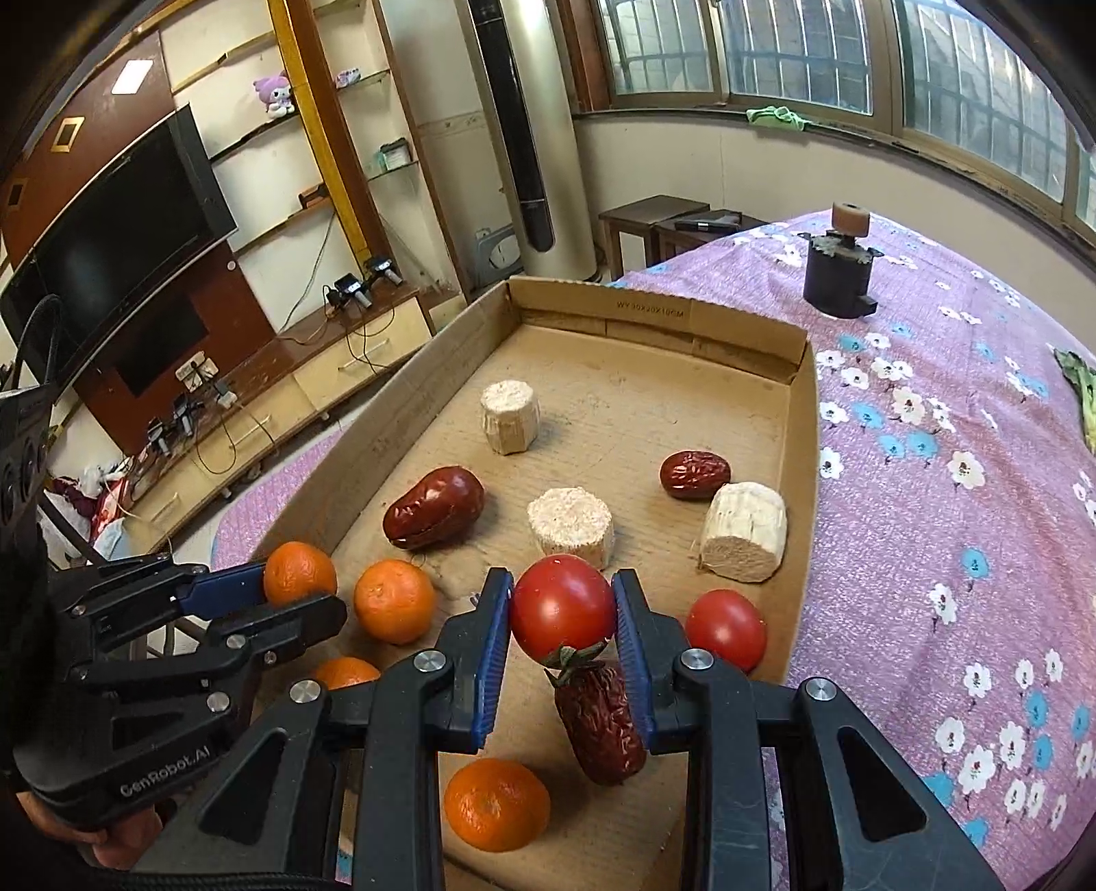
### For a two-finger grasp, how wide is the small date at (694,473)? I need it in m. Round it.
0.02 m.

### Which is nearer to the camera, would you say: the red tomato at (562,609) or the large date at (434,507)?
The red tomato.

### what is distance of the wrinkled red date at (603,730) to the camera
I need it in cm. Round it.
11 cm.

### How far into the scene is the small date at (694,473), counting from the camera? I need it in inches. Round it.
7 in.

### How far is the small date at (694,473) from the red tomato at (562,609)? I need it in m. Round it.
0.10 m.

